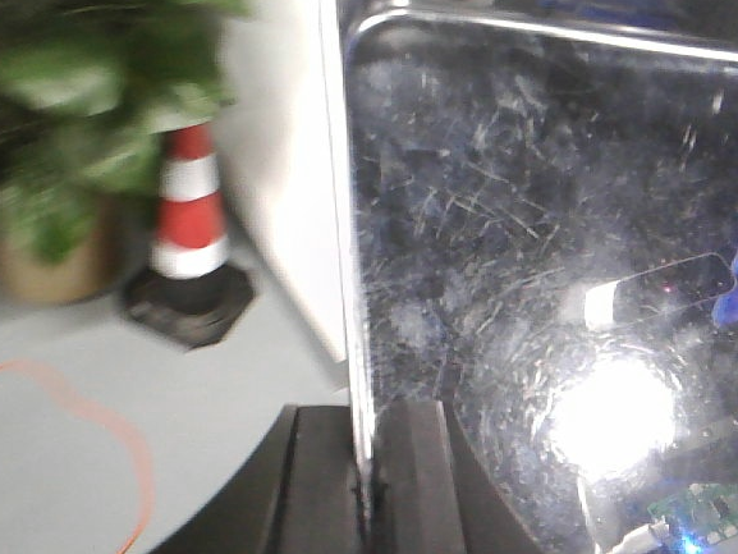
How much distance separates the camera from the spot at pixel <711, 39>?
A. 26.2 cm
B. 18.1 cm
A
Camera distance of the spot at pixel <393, 152>?
A. 5.7 cm
B. 11.0 cm
C. 41.5 cm
D. 21.4 cm
D
Guess how far the spot at pixel <610, 55> is from the lens.
A. 13.2 cm
B. 25.1 cm
B
